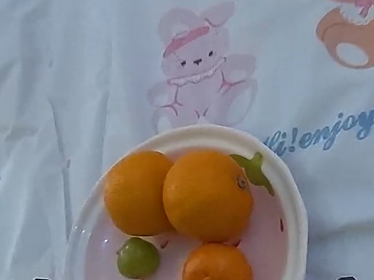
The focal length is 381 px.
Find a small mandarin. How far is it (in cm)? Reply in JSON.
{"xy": [217, 277], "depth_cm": 22.7}
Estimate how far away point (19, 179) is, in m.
0.416
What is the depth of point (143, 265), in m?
0.278
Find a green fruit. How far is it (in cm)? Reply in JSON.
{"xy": [139, 257], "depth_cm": 27.7}
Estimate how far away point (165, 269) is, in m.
0.287
